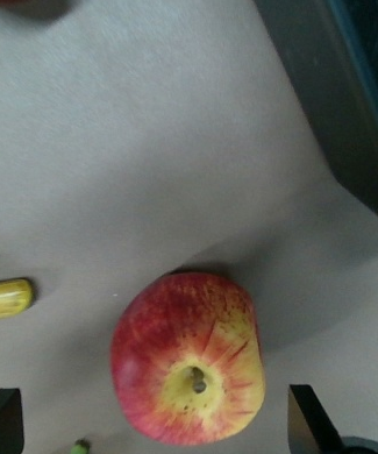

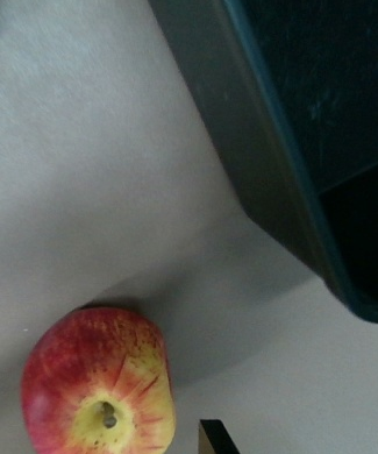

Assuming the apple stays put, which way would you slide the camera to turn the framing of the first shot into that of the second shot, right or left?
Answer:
right
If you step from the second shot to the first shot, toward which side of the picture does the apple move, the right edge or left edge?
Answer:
right edge
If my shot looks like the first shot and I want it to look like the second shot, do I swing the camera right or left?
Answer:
right
